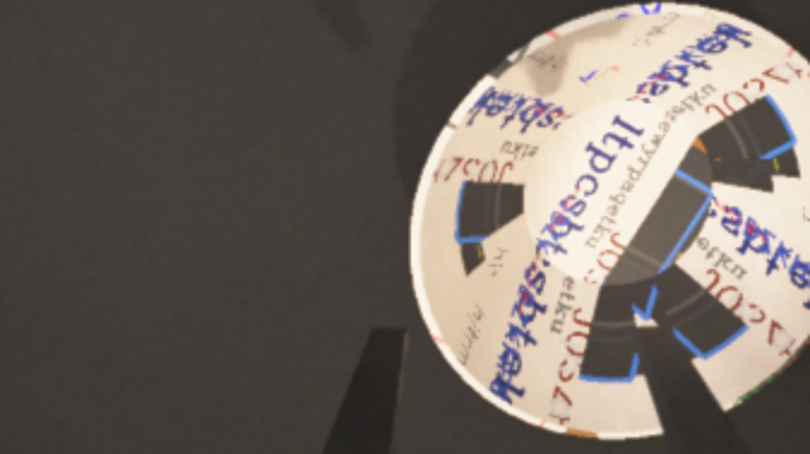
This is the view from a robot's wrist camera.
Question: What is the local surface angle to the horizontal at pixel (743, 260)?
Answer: ~53 degrees

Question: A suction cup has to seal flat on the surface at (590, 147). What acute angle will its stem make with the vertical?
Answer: ~0 degrees

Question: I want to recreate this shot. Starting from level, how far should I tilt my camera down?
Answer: ~67 degrees

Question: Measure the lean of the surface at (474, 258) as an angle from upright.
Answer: ~36 degrees

